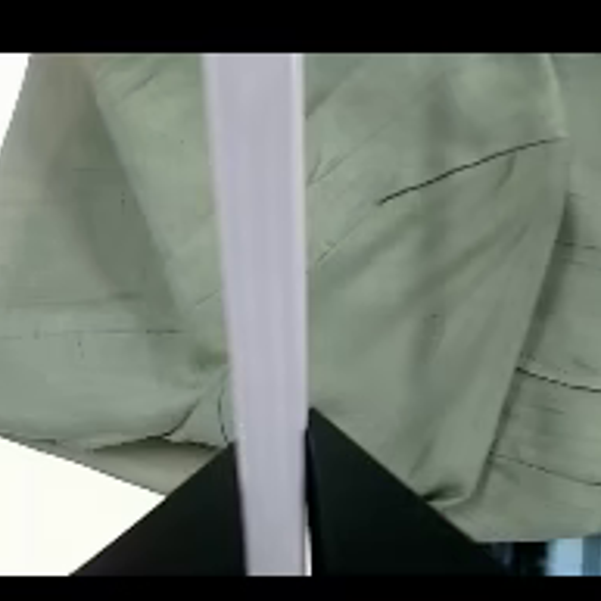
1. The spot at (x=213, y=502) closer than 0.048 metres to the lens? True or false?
False
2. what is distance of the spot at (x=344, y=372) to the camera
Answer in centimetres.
~26.9 centimetres
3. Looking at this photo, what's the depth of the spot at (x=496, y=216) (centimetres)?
~28.3 centimetres
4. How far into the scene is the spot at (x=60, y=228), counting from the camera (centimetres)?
~26.8 centimetres
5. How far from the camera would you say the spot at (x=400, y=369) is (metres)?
~0.270 metres
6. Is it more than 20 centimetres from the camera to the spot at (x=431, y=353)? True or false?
True
